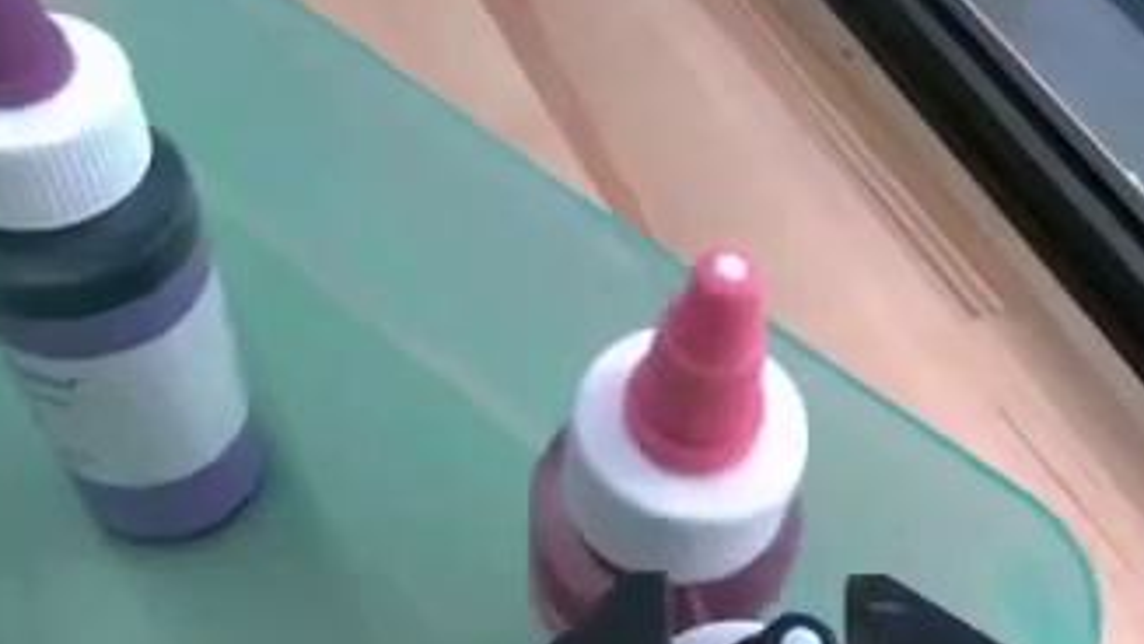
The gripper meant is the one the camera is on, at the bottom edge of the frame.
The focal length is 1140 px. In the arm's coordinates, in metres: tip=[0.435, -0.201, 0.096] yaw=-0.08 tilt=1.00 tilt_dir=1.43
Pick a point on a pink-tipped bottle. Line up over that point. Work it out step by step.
Pink-tipped bottle: at (676, 456)
Going straight down, the gripper lands at: (765, 620)
Error right in the image ≈ -0.008 m
Error up in the image ≈ 0.018 m
Image right, in the arm's axes = (cos(yaw), sin(yaw)) = (cos(-0.08), sin(-0.08)) = (0.997, -0.080)
Image up, in the arm's axes = (-sin(yaw), cos(yaw)) = (0.080, 0.997)
Move = error right · image right + error up · image up = -0.008 · (0.997, -0.080) + 0.018 · (0.080, 0.997) = (-0.007, 0.019) m
New position = tip + move = (0.435, -0.201) + (-0.007, 0.019) = (0.428, -0.182) m
Length of the move = √((-0.007)² + 0.019²) = 0.02025 m
Lined up already (within 0.02 m)? 0.02025 ≥ 0.02, so no
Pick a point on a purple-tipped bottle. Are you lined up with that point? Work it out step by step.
Purple-tipped bottle: at (64, 246)
Going straight down, the gripper lands at: (765, 620)
Error right in the image ≈ -0.088 m
Error up in the image ≈ 0.058 m
Image right, in the arm's axes = (cos(yaw), sin(yaw)) = (cos(-0.08), sin(-0.08)) = (0.997, -0.080)
Image up, in the arm's axes = (-sin(yaw), cos(yaw)) = (0.080, 0.997)
Move = error right · image right + error up · image up = -0.088 · (0.997, -0.080) + 0.058 · (0.080, 0.997) = (-0.083, 0.065) m
New position = tip + move = (0.435, -0.201) + (-0.083, 0.065) = (0.352, -0.136) m
Length of the move = √((-0.083)² + 0.065²) = 0.105 m
Lined up (within 0.02 m)? 0.105 ≥ 0.02, so no
